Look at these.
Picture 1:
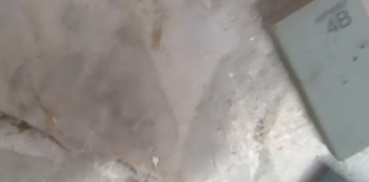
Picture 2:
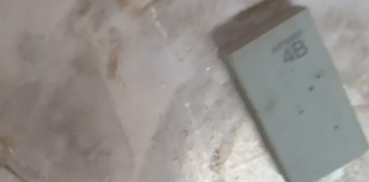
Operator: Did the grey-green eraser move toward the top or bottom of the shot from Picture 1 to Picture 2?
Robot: Bottom
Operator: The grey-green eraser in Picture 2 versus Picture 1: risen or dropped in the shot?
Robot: Dropped
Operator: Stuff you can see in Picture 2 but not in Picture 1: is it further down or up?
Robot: Up
